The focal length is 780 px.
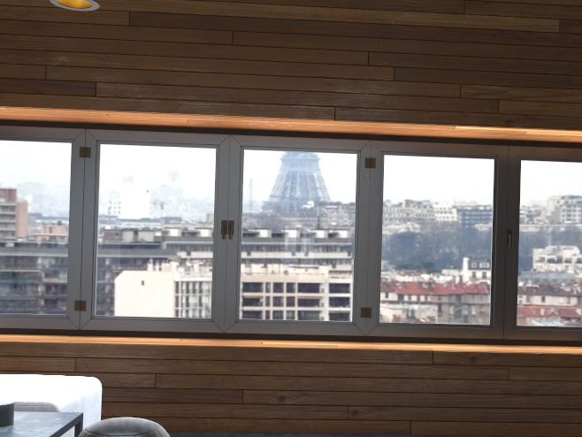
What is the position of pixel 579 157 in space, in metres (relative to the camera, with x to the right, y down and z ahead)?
(2.02, -0.43, 5.38)

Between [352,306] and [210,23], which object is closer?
[210,23]

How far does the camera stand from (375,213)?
17.6ft

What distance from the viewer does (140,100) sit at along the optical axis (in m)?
4.95

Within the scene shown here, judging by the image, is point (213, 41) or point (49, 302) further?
point (49, 302)

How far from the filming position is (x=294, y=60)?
4.96 m

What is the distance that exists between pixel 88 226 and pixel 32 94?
0.93 metres

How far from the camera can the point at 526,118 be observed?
4.94 meters

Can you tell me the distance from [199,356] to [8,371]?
115cm

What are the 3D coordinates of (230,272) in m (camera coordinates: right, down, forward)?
(-0.41, 0.36, 5.34)

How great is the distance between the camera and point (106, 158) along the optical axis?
17.7ft

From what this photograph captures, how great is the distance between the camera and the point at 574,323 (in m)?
5.34

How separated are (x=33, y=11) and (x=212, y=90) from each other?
1184 millimetres

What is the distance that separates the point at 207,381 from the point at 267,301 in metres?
0.76

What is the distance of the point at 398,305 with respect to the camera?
5346mm

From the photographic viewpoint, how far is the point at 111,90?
4.95 meters

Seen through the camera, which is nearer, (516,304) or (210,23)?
(210,23)

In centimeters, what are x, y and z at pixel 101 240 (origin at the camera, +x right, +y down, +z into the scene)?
(-127, 15, 537)

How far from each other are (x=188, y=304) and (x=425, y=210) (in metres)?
1.74

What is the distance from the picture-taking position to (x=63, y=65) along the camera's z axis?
4.96 meters

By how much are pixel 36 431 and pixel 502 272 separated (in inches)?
137
